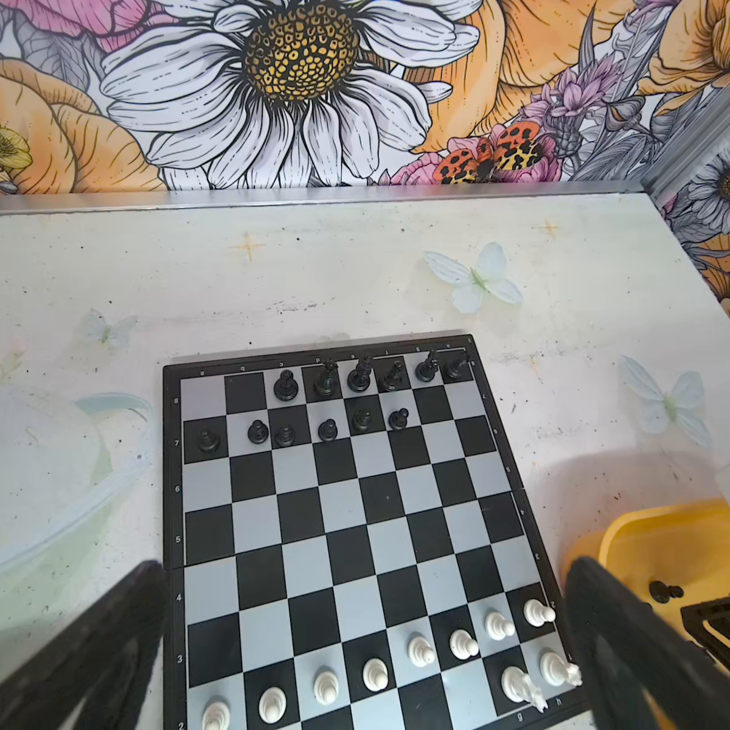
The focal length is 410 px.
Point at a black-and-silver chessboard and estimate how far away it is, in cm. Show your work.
Position in the image: (341, 545)
Opposite edges: (165, 534), (538, 532)
Span in pixels = sqrt((538 - 165)^2 + (534 - 532)^2) = 373 px
Actual span ≈ 28.5 cm
Depth = focal length * actual span / span in pixels = 410 * 28.5 / 373 = 31.3 cm
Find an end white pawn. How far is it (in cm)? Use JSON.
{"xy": [499, 627], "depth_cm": 28.6}
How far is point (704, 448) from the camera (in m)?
0.431
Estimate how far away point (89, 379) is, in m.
0.334
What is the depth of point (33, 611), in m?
0.264
